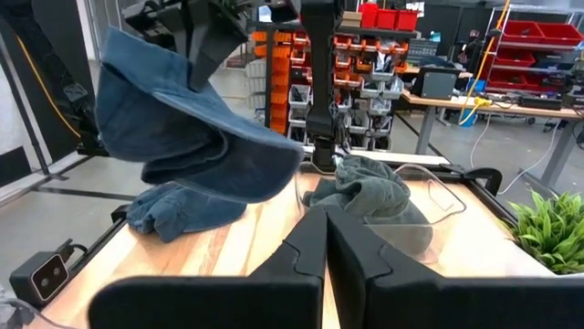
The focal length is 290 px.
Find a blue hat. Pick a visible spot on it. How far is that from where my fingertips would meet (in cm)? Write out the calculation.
Where the fingertips would meet: at (322, 215), depth: about 10.9 cm
Blue hat: at (169, 126), depth: about 27.1 cm
Ahead = object depth - fingertip depth = 27.1 - 10.9 = 16.2 cm
Right of the fingertips: about -12.6 cm
Down from the fingertips: about -5.5 cm
Distance = sqrt(ahead^2 + right^2 + down^2) = sqrt(16.2^2 + (-12.6)^2 + (-5.5)^2) = 21.2 cm
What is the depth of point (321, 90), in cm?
63.3
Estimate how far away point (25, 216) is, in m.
1.728
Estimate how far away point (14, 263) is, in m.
1.403
